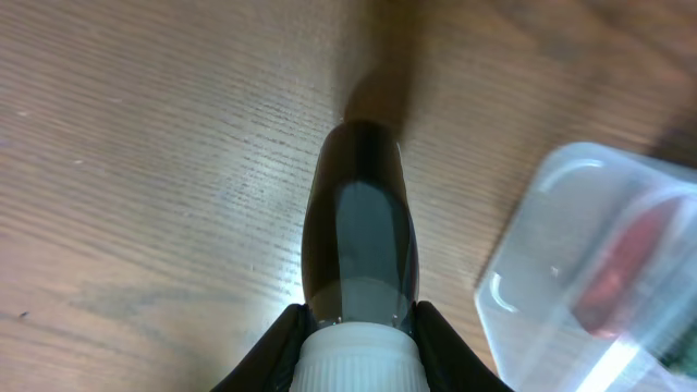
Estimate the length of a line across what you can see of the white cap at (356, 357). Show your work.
True size ≈ 2.6 cm
Edge pixels: (300, 357), (418, 357)
Apparent size = 418 − 300 = 118 px
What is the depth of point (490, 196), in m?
0.185
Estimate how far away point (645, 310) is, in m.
0.156
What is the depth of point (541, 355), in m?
0.232
